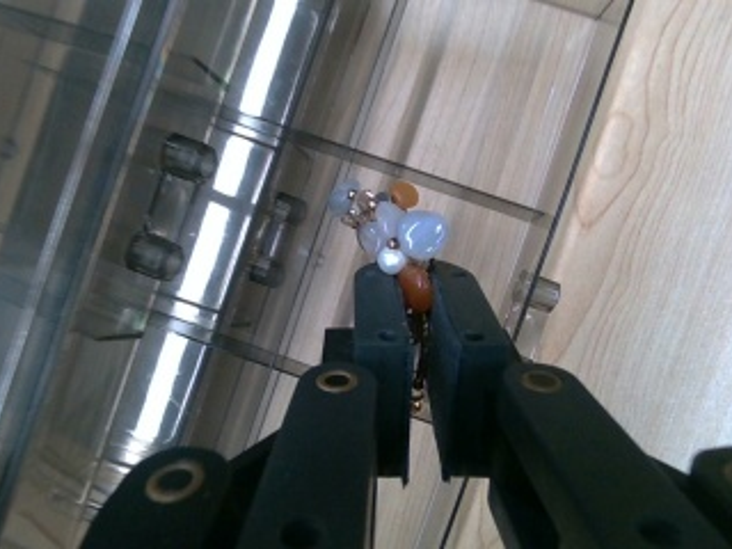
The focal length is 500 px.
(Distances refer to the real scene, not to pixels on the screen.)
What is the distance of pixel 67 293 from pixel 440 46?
0.163 meters

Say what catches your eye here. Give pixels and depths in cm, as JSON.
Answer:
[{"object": "beaded trinket", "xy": [401, 236], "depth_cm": 11.0}]

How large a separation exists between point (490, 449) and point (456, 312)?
0.93 inches

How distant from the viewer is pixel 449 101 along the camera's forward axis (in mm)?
197

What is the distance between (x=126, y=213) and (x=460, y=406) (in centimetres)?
8.5

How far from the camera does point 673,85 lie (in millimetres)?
183

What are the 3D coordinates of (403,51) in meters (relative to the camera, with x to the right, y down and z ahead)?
(0.015, -0.091, 0.201)

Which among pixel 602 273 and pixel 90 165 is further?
pixel 602 273

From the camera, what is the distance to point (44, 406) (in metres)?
0.109

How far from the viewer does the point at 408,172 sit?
199 mm

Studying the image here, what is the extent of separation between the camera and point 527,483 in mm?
71

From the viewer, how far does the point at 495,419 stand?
8.0 cm

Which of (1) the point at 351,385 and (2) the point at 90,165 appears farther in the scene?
(2) the point at 90,165

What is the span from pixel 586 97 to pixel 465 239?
0.070 meters

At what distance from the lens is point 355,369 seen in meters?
0.076

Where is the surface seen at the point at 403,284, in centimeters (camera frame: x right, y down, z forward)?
(0.8, 0.2, 11.0)

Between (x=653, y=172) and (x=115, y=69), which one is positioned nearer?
(x=115, y=69)

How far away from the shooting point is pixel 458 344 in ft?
0.264
